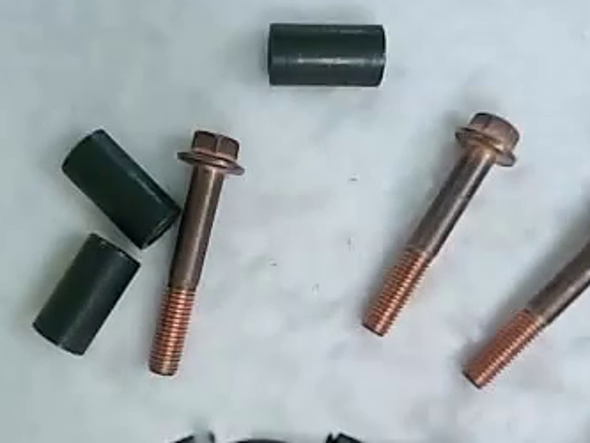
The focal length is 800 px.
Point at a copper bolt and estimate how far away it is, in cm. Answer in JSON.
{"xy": [488, 140], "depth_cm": 24.4}
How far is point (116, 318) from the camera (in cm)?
25.3
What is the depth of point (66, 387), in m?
0.25
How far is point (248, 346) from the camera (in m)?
0.26
